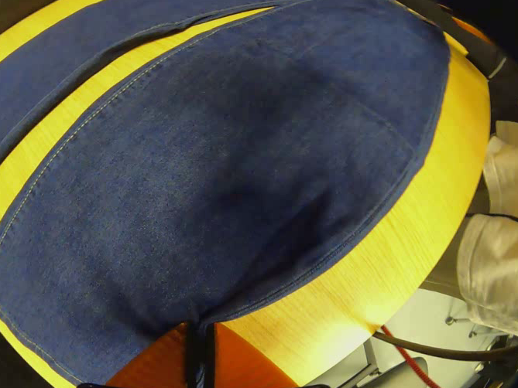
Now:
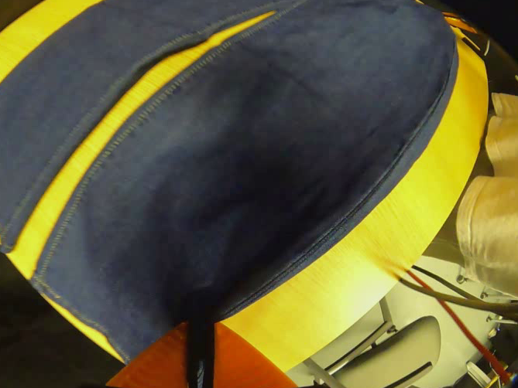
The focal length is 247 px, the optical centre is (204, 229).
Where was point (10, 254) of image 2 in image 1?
out of view
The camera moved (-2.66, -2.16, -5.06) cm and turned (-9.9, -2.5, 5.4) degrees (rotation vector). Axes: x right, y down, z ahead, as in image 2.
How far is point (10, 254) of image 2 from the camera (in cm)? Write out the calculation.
In image 1: out of view, so can't triangulate
Estimated depth ~ 20.4 cm
